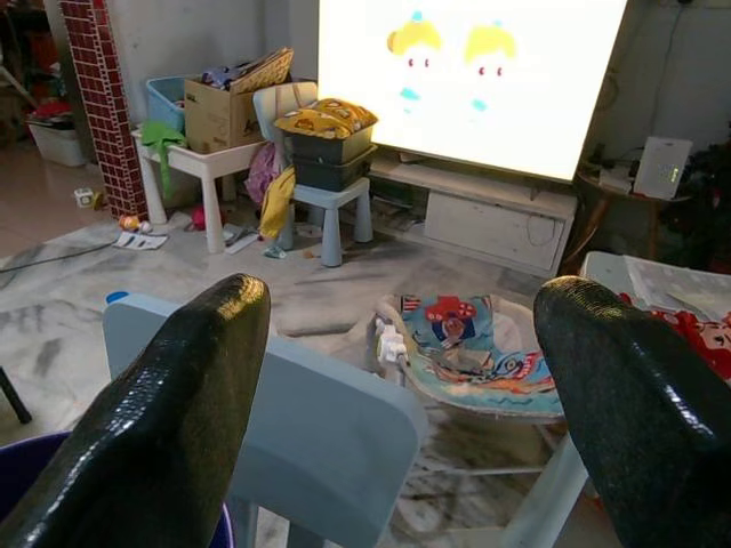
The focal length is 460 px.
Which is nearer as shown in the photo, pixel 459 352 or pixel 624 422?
pixel 624 422

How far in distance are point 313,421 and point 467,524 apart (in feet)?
2.218

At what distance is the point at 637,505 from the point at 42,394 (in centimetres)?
138.3

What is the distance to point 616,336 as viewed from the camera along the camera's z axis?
7.3cm

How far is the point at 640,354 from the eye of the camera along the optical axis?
0.067m

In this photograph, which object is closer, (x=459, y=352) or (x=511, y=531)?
(x=511, y=531)

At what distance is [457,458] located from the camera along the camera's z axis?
1.034m

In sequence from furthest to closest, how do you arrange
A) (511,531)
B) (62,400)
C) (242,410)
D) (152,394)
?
1. (62,400)
2. (511,531)
3. (242,410)
4. (152,394)

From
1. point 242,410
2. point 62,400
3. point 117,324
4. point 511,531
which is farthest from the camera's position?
point 62,400

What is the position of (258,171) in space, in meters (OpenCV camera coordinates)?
(-0.392, -0.350, 1.731)

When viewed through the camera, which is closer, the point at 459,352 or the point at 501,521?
the point at 501,521

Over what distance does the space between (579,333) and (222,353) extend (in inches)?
2.44

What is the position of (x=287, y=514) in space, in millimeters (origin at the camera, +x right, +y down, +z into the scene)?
(-74, 243, 450)

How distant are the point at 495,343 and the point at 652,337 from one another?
1124mm

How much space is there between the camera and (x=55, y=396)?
44.59 inches

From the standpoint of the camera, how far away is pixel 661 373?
0.209ft

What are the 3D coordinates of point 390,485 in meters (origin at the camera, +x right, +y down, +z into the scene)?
(0.023, 0.188, 0.394)

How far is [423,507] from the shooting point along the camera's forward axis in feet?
3.075

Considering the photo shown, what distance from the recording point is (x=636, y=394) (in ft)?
0.218

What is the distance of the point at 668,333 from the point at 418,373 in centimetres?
79.1

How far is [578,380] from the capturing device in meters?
0.084

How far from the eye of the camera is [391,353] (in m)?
0.906

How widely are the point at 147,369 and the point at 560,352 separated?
0.244ft
